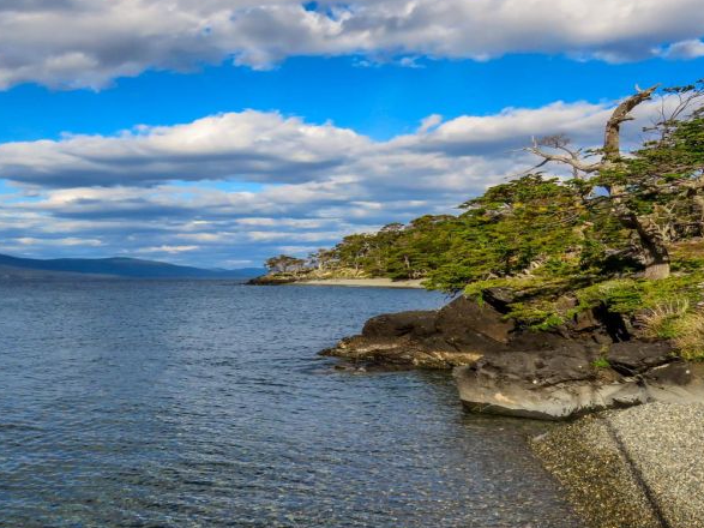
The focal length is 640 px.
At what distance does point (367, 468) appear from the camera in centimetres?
1851

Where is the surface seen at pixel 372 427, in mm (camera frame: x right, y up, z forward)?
(722, -6061, 23493)

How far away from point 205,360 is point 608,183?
27.0 m

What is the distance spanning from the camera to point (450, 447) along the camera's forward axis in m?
20.7

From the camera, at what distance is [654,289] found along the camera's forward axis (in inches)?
1123

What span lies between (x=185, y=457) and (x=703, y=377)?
55.9 ft

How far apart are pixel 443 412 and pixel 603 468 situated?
913cm

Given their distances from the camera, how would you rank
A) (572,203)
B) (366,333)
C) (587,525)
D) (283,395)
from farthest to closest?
(366,333)
(572,203)
(283,395)
(587,525)

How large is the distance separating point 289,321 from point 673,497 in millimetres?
61246

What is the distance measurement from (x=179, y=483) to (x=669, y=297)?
2122 cm

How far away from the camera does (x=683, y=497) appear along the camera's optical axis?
1423 centimetres

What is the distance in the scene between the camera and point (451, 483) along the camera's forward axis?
17117mm

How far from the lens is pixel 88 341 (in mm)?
54035

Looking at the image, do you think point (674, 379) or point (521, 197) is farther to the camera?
point (521, 197)

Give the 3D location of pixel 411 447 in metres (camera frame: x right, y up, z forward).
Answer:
(1.93, -5.98, 20.83)

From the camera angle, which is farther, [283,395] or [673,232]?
[673,232]

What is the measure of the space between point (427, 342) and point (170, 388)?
15.9m

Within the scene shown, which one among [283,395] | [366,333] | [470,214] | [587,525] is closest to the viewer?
[587,525]

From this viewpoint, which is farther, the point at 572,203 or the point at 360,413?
the point at 572,203

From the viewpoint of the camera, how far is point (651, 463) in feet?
54.7

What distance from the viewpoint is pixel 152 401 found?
28629mm

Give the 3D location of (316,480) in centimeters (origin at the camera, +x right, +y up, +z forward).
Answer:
(-101, -597, 1736)

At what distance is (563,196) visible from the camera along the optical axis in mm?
37712
